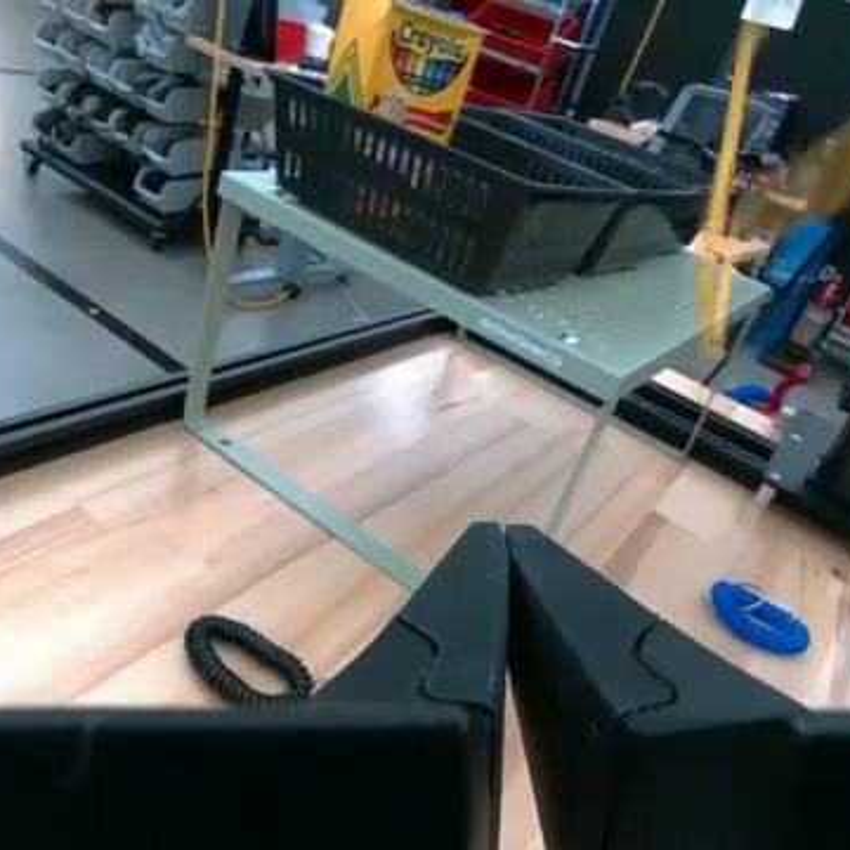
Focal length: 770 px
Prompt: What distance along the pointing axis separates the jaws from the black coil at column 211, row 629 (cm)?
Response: Approx. 17.6 centimetres.

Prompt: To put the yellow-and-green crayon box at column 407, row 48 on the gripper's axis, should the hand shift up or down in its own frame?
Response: Move the gripper up.

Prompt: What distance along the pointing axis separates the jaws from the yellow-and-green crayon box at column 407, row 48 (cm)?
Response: Approx. 28.4 centimetres.

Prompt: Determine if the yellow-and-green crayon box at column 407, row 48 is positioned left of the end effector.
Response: Yes.

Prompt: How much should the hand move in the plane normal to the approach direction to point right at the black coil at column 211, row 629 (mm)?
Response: You'd move 105 millimetres to the left and 132 millimetres down.

